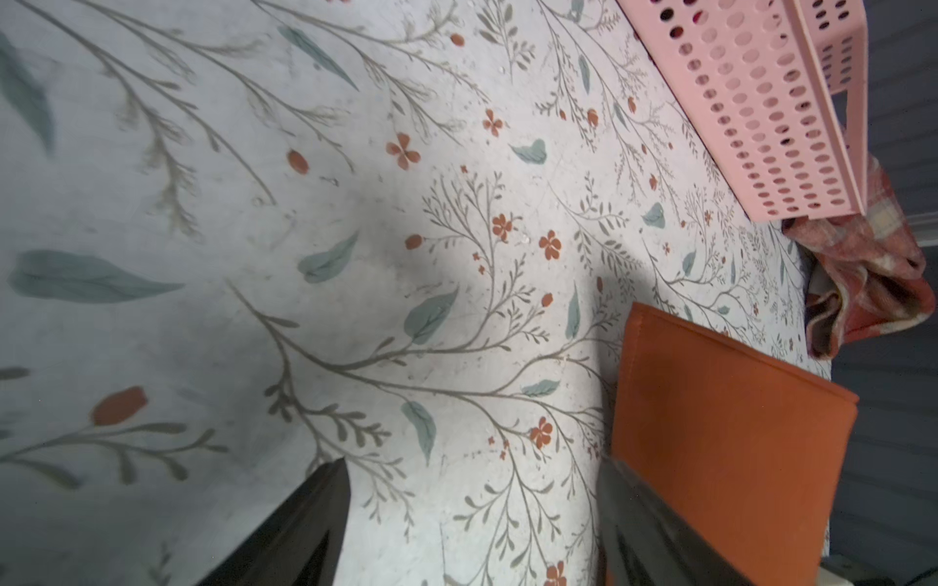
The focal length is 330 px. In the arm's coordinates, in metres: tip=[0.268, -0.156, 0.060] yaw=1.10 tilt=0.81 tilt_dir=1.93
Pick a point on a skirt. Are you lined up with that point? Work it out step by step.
Skirt: at (725, 430)
Going straight down, the gripper lands at: (403, 437)
Gap right in the image ≈ 0.131 m
Gap up in the image ≈ -0.004 m
Image right, in the arm's axes = (cos(yaw), sin(yaw)) = (cos(1.10), sin(1.10)) = (0.454, 0.891)
Image up, in the arm's axes = (-sin(yaw), cos(yaw)) = (-0.891, 0.454)
Move = gap right · image right + gap up · image up = 0.131 · (0.454, 0.891) + (-0.004) · (-0.891, 0.454) = (0.063, 0.115) m
New position = tip + move = (0.268, -0.156) + (0.063, 0.115) = (0.331, -0.041) m
Distance to move = √(0.063² + 0.115²) = 0.131 m
Lined up (within 0.02 m)? 0.131 ≥ 0.02, so no
